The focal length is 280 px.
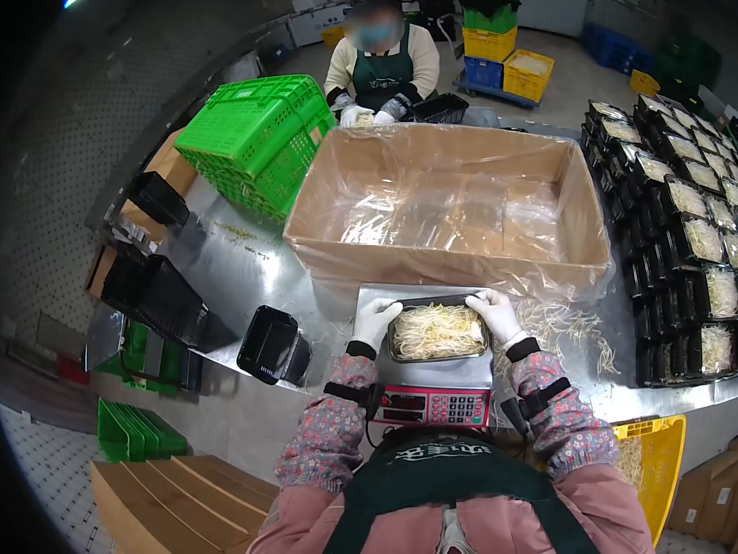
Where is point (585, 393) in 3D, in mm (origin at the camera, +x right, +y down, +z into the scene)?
(514, 293, 497)

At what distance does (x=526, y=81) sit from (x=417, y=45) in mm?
1685

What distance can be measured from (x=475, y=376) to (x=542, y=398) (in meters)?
0.172

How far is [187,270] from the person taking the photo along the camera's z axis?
93.7cm

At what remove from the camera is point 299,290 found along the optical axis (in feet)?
2.634

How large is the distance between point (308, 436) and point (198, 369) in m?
1.567

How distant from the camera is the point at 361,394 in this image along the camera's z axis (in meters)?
0.438

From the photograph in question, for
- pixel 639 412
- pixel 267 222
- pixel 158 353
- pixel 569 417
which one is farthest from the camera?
pixel 158 353

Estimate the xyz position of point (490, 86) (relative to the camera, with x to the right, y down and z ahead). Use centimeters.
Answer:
(106.4, -178.4, 201.2)

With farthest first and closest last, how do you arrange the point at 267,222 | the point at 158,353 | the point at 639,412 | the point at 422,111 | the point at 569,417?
the point at 158,353
the point at 267,222
the point at 422,111
the point at 639,412
the point at 569,417

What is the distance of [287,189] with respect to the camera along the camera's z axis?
79.6 centimetres

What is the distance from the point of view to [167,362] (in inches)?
49.90

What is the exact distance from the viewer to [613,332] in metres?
0.531

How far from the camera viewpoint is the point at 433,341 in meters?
0.492

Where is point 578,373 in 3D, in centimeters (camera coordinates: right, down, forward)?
(49.9, 24.2, 52.2)

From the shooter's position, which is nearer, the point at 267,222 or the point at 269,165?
the point at 269,165

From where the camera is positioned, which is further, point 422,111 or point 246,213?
point 246,213

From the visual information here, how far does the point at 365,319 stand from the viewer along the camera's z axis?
51.9cm

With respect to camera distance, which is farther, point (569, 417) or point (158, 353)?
point (158, 353)

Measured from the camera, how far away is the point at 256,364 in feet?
2.248

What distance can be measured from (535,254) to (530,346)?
0.340 meters

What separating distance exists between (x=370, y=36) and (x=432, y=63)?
0.891 feet

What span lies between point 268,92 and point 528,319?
935mm
